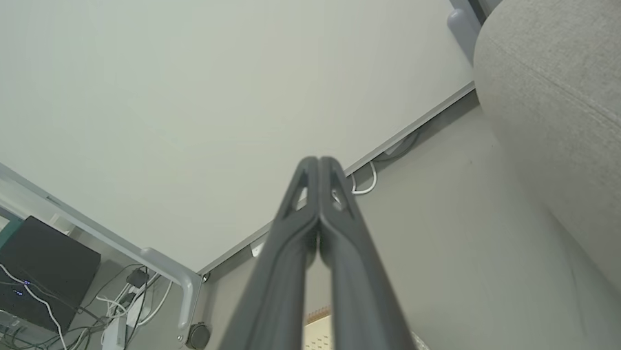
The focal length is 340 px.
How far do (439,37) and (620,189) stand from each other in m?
0.534

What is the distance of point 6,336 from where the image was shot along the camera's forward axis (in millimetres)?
1640

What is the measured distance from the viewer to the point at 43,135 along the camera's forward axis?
71.8 centimetres

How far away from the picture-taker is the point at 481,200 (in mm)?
622

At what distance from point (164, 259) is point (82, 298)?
1.302 m

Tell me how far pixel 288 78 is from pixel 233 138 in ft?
0.616

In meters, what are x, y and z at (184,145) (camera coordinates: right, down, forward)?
(-0.283, -0.066, 0.755)

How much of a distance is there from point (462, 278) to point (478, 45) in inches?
14.78

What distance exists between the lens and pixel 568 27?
0.832ft

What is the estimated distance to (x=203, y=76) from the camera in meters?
0.664

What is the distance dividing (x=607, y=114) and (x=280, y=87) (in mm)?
566

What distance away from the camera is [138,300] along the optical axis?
1318 mm

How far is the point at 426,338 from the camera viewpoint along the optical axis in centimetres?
54.5

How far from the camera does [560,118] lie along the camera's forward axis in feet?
0.811

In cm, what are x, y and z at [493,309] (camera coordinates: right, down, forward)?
(27.3, 20.0, 50.2)

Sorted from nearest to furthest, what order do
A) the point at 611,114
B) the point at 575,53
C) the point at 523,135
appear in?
the point at 611,114 → the point at 575,53 → the point at 523,135

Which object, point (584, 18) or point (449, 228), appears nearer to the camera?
point (584, 18)

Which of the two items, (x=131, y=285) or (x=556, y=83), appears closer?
(x=556, y=83)

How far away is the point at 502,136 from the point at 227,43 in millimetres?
501

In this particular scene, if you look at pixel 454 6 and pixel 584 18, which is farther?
pixel 454 6

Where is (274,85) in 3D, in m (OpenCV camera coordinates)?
(-0.076, -0.185, 0.687)

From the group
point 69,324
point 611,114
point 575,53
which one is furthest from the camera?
point 69,324

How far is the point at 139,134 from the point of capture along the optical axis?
731 millimetres
